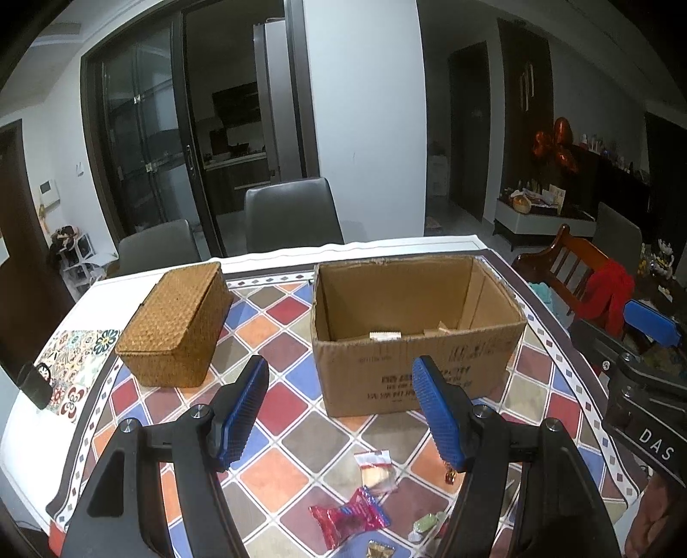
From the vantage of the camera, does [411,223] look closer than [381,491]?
No

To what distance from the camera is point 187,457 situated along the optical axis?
0.054 metres

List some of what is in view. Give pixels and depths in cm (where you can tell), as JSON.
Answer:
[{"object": "white packet", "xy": [385, 335]}, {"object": "closed woven basket", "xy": [176, 324], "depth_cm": 36.5}, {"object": "open cardboard box", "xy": [412, 326], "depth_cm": 41.8}, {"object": "patterned tablecloth", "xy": [284, 408], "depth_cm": 34.4}, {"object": "red wrapper", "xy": [348, 517], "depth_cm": 19.7}, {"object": "clear packet", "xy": [378, 466]}]

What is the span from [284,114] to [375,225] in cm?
85.5

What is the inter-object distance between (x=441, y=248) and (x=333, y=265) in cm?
44.0

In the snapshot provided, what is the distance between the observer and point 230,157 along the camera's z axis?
9.990ft

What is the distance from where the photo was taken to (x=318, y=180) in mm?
1045

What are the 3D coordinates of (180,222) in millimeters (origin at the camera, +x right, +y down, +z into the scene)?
(-568, -246, 790)

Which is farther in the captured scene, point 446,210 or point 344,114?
point 446,210

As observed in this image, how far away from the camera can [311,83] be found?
3.302 feet

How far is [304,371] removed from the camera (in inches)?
15.57

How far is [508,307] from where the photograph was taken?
27.2 centimetres

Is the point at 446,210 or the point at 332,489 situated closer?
the point at 332,489

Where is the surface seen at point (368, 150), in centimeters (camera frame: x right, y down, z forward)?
(14.6, -74.3, 124.7)

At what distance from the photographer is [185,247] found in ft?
2.627

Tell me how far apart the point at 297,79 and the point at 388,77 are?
45.9cm

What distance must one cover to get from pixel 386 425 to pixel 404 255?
0.455 m

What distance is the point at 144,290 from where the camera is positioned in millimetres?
638
